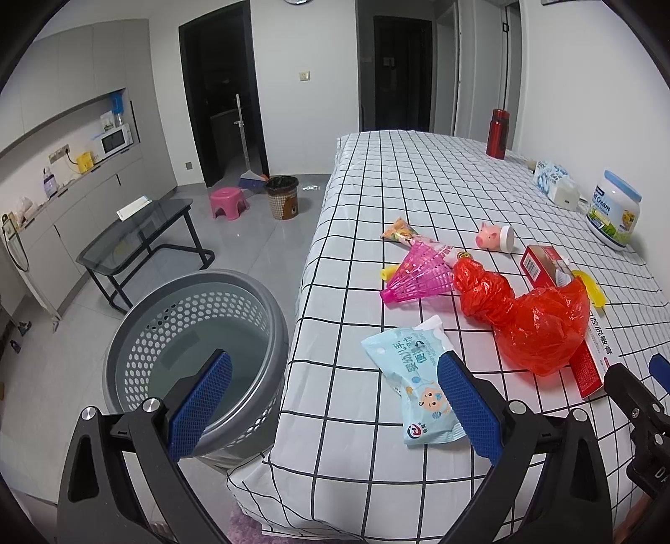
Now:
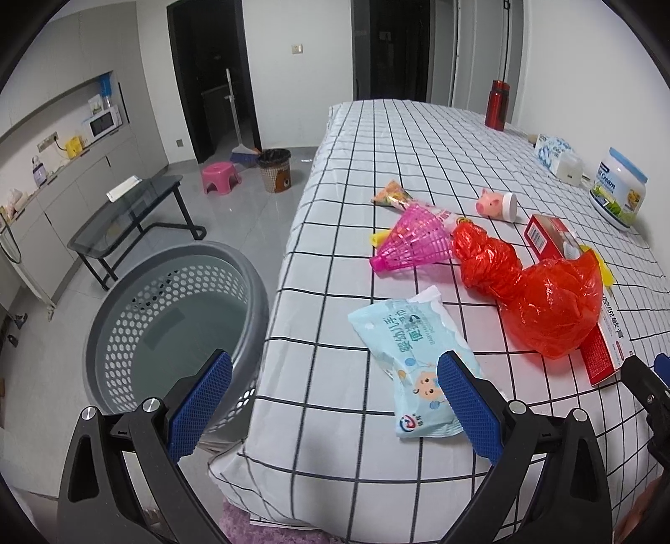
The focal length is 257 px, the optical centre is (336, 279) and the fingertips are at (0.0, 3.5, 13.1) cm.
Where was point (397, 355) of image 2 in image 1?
[405, 374]
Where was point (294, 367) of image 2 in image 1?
[315, 386]
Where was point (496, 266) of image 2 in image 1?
[491, 297]
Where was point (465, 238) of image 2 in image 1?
[464, 273]
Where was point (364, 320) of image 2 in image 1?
[375, 345]
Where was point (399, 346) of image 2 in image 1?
[407, 367]
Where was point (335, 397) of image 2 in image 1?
[351, 411]
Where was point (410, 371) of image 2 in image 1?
[416, 387]
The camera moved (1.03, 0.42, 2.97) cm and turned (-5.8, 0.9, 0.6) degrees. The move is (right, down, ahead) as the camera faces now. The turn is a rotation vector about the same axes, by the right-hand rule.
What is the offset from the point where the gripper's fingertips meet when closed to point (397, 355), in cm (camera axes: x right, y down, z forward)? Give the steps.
Same point in image 1: (405, 374)
Lens distortion: too large to triangulate
Depth ≈ 14.5 cm
Right of the camera ≈ 3.6 cm
Down from the camera ≈ 4.5 cm
From the fingertips = (right, down, depth) − fingertips = (3.6, 4.5, 14.5) − (0.0, 3.5, 13.1) = (3.6, 1.0, 1.4) cm
Between the fingers? maybe
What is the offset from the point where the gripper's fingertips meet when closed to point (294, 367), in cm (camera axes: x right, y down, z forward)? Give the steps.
Same point in image 1: (315, 386)
Lens distortion: small
Corrected for the turn = (315, 386) rotated by (5.8, -0.9, -0.6) degrees = (313, 357)
Shift in x = 313 − 294 = 19 px
Pixels from centre = 313 − 336 = -23 px
Depth = (focal length × move right − pixels from centre × move ahead) ÷ shift = (257 × 1.03 − (-23) × 2.97) ÷ 19 = (264.71 − (-68.31)) ÷ 19 = 333.02 ÷ 19 = 17.5 cm
Right of the camera ≈ -3.0 cm
Down from the camera ≈ 6.2 cm
From the fingertips = (right, down, depth) − fingertips = (-3.0, 6.2, 17.5) − (0.0, 3.5, 13.1) = (-3.0, 2.7, 4.4) cm
Between the fingers? no
